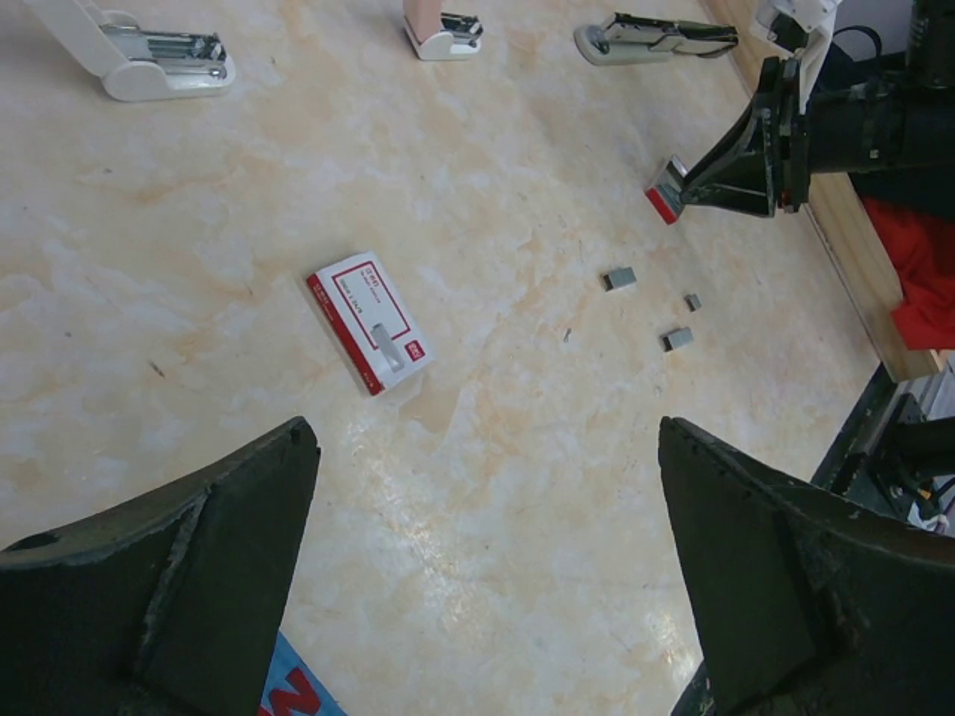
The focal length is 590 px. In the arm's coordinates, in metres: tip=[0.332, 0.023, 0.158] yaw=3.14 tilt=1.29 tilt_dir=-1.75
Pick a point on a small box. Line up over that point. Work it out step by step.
Small box: pixel (363, 306)
Where the gripper would land: (319, 501)
Error right in the image ≈ 0.008 m
Error up in the image ≈ 0.096 m
Image right, in the arm's axes = (cos(yaw), sin(yaw)) = (cos(3.14), sin(3.14)) = (-1.000, 0.002)
Image up, in the arm's axes = (-sin(yaw), cos(yaw)) = (-0.002, -1.000)
Move = error right × image right + error up × image up = 0.008 × (-1.000, 0.002) + 0.096 × (-0.002, -1.000) = (-0.008, -0.096) m
Target = tip + move = (0.332, 0.023) + (-0.008, -0.096) = (0.324, -0.073) m
Distance to move = √((-0.008)² + (-0.096)²) = 0.096 m
Lined up before moving (within 0.02 m)? 0.096 ≥ 0.02, so no
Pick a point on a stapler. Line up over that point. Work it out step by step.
Stapler: pixel (141, 66)
Where the gripper would land: (319, 501)
Error right in the image ≈ -0.109 m
Error up in the image ≈ 0.176 m
Image right, in the arm's axes = (cos(yaw), sin(yaw)) = (cos(3.14), sin(3.14)) = (-1.000, 0.002)
Image up, in the arm's axes = (-sin(yaw), cos(yaw)) = (-0.002, -1.000)
Move = error right × image right + error up × image up = -0.109 × (-1.000, 0.002) + 0.176 × (-0.002, -1.000) = (0.109, -0.176) m
Target = tip + move = (0.332, 0.023) + (0.109, -0.176) = (0.441, -0.153) m
Distance to move = √(0.109² + (-0.176)²) = 0.207 m
Lined up before moving (within 0.02 m)? 0.207 ≥ 0.02, so no
